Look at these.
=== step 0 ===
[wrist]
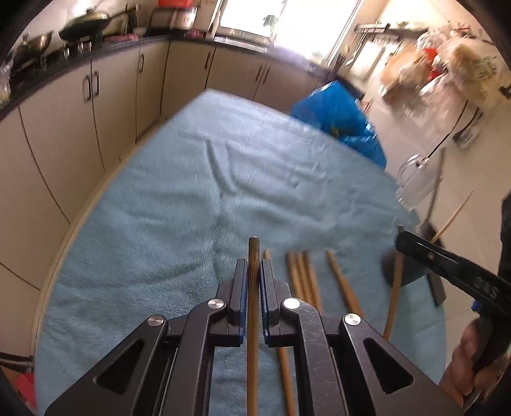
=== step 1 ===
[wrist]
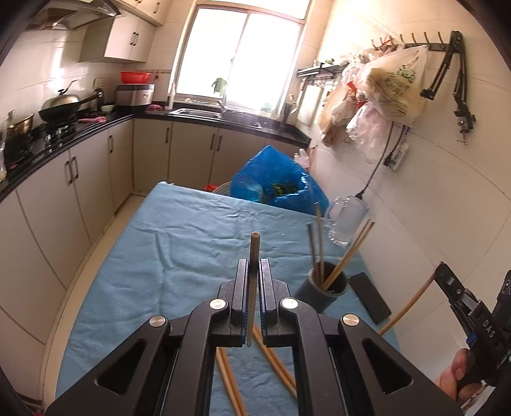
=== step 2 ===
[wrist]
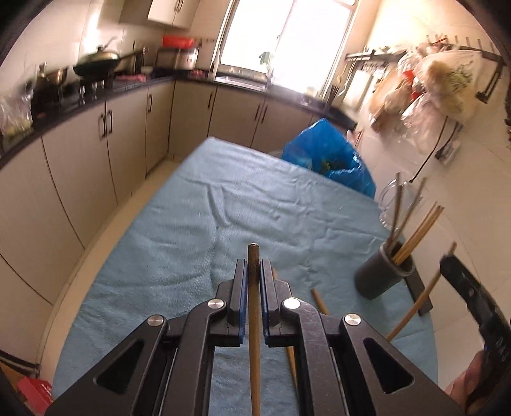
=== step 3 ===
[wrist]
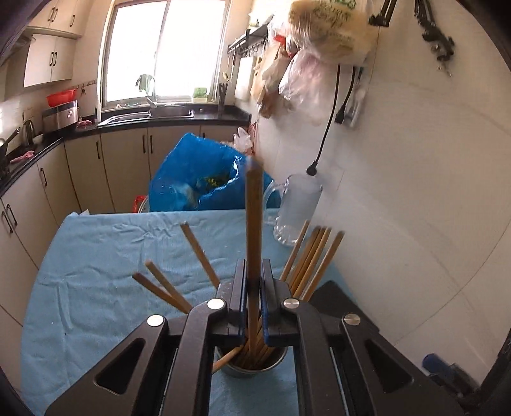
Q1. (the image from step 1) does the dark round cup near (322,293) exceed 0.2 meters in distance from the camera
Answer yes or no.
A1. Yes.

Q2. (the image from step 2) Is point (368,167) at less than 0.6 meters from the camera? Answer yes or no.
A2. No.

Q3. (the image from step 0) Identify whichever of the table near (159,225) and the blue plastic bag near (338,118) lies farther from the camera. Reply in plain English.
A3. Of the pair the table near (159,225) and the blue plastic bag near (338,118), the one farther out is the blue plastic bag.

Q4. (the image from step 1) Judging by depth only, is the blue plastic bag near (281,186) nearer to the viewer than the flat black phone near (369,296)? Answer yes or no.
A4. No.

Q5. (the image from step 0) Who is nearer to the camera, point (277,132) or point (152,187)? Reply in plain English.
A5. For point (277,132) versus point (152,187), closer to the camera is point (152,187).

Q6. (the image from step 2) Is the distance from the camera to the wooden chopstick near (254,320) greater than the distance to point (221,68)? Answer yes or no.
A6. No.

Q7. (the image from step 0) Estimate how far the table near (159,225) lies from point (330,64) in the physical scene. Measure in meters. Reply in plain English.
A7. Point (330,64) and the table near (159,225) sit about 1.973 meters from each other.

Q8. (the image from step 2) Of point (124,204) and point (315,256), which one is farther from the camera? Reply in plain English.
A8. Seen from the camera, of point (315,256) and point (124,204) the further one is point (124,204).

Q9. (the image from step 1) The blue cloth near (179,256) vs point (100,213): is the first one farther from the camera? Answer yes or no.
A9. No.

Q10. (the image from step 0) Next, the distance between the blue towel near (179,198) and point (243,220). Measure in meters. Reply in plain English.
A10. The blue towel near (179,198) and point (243,220) sit about 0.079 meters from each other.

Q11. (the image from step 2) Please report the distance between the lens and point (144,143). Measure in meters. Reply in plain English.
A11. By my estimate, point (144,143) is 1.168 meters from the camera.

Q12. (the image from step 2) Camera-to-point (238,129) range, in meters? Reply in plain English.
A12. From where the picture was taken, point (238,129) is about 1.425 meters away.

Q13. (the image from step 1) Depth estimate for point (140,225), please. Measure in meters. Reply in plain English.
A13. Relative to the camera, point (140,225) sits at a depth of 0.432 meters.

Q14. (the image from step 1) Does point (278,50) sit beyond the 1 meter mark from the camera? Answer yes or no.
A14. Yes.

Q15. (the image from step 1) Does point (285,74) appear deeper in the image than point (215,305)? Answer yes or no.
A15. Yes.

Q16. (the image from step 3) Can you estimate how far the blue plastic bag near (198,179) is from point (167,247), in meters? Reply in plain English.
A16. Straight-line distance, point (167,247) to the blue plastic bag near (198,179): 0.401 meters.

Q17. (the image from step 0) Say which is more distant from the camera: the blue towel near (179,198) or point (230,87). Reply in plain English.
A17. Out of the blue towel near (179,198) and point (230,87), the one further from the camera is point (230,87).

